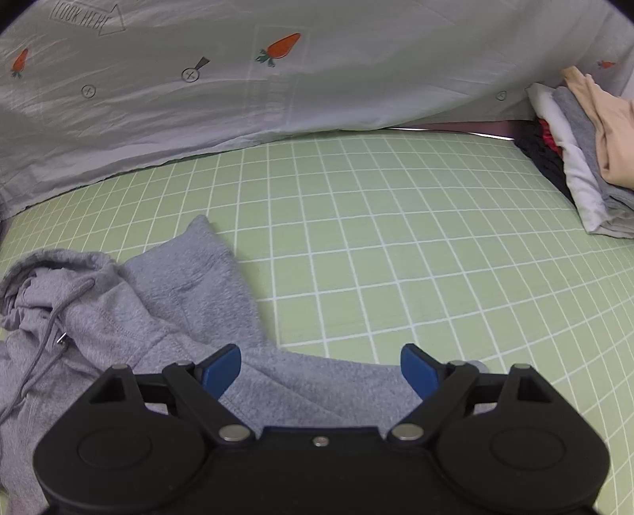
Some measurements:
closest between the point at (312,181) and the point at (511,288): The point at (511,288).
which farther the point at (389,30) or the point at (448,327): The point at (389,30).
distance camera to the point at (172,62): 12.5 in.
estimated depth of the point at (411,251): 11.9 in.
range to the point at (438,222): 13.0 in.
